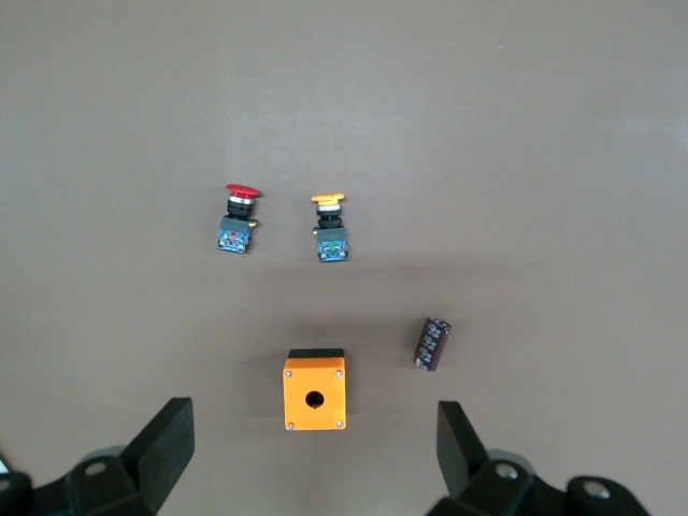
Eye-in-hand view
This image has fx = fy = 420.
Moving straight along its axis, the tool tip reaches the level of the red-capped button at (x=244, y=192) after 33.6 cm.
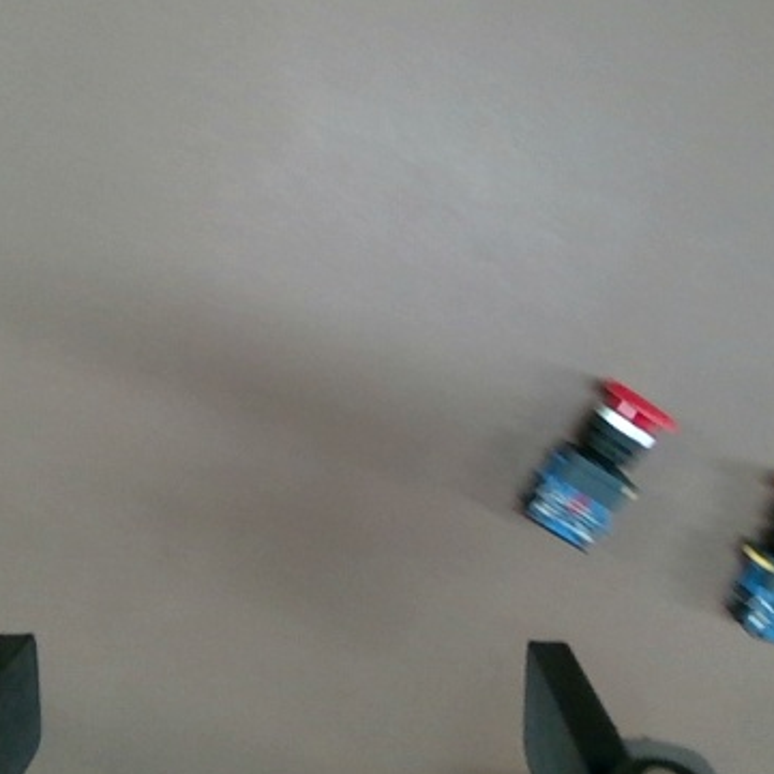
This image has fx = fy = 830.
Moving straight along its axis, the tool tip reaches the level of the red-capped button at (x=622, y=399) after 23.3 cm.
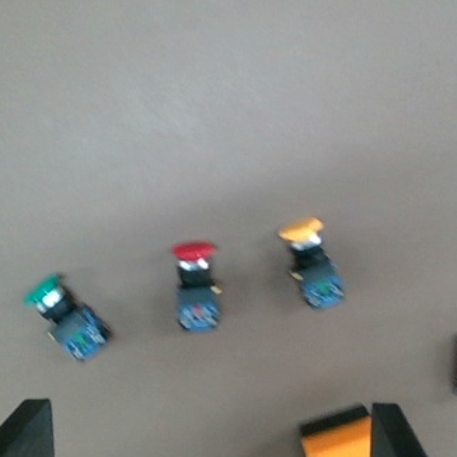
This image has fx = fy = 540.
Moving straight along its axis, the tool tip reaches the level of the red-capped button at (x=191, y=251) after 33.4 cm.
